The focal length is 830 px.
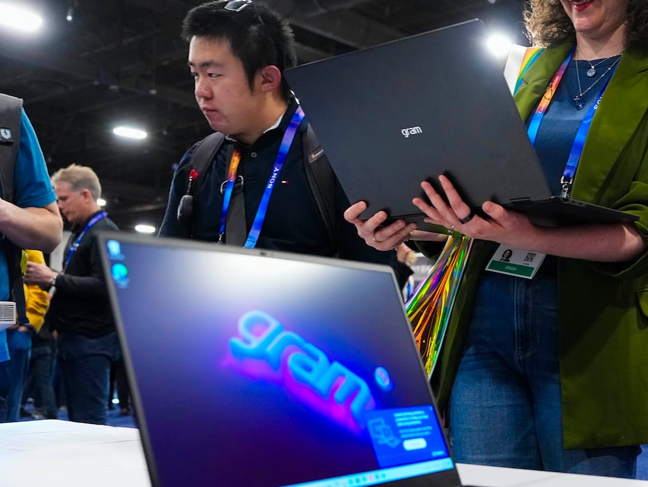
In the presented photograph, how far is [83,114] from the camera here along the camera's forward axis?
44.3 ft

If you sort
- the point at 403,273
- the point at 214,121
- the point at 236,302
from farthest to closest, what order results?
the point at 403,273 > the point at 214,121 > the point at 236,302

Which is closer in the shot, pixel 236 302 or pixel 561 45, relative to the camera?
pixel 236 302

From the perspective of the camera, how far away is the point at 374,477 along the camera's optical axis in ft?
2.19

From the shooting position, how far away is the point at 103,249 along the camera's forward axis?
0.58m

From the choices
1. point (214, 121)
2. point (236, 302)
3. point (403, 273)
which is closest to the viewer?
point (236, 302)

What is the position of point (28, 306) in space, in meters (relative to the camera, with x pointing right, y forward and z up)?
(-1.53, 4.46, -0.33)

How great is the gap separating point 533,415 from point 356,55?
1.84 ft

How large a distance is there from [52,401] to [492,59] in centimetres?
554

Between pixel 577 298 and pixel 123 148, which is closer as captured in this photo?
pixel 577 298

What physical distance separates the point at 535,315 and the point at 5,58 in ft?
34.9

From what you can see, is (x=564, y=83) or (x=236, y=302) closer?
(x=236, y=302)

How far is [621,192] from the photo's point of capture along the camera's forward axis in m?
1.16

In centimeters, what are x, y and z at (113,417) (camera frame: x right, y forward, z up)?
(-185, 754, -154)

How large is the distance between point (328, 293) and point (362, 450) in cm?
14

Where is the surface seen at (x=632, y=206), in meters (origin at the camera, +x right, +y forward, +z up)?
(0.42, 1.10, 0.05)

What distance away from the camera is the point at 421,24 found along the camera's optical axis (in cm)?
972

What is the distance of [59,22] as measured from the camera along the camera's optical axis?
28.5ft

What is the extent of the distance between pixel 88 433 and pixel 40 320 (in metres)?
3.46

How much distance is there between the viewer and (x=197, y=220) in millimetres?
1822

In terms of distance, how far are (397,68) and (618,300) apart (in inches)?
17.7

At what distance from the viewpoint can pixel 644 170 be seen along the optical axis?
1.13 metres

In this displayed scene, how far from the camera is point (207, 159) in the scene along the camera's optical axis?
1.85 metres
